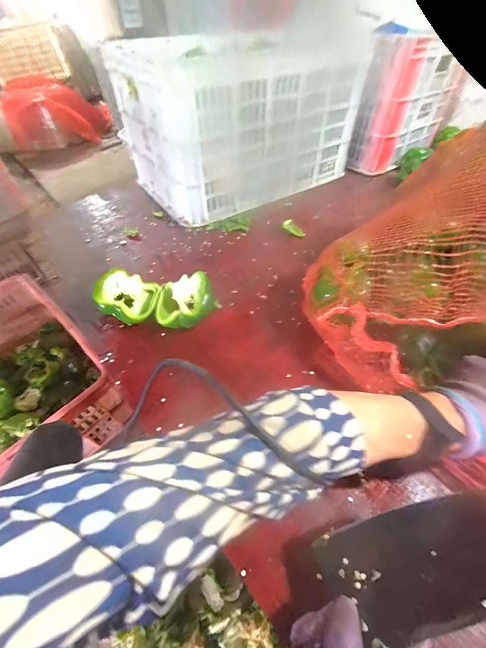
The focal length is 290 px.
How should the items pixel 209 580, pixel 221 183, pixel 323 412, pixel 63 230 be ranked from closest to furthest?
pixel 323 412 < pixel 209 580 < pixel 221 183 < pixel 63 230

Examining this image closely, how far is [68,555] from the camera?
0.107 metres

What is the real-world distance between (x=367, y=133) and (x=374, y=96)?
0.287 feet

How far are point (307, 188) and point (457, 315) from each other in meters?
0.590

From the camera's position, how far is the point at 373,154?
2.721 ft

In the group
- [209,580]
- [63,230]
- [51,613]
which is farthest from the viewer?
[63,230]

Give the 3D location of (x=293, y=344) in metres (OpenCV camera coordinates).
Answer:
(0.077, 0.031, 0.447)

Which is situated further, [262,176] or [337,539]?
[262,176]

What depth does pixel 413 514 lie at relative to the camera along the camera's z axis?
0.245 m

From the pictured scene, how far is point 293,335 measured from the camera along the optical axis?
458mm

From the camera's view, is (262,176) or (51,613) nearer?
(51,613)

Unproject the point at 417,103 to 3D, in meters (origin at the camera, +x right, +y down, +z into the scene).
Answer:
(0.484, -0.613, 0.814)

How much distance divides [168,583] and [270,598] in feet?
0.694

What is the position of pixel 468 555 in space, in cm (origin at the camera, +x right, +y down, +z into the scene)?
(16.8, 17.2, 21.8)

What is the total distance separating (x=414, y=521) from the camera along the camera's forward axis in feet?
0.797

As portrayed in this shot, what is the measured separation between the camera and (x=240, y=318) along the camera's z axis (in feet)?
1.579

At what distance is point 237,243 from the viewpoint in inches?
24.78

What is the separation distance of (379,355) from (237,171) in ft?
1.709

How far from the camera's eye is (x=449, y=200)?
36.1 cm

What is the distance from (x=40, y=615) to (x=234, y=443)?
9.4cm

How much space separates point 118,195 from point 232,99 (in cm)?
43.3

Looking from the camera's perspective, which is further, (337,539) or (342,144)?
(342,144)

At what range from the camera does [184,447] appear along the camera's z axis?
15.1cm
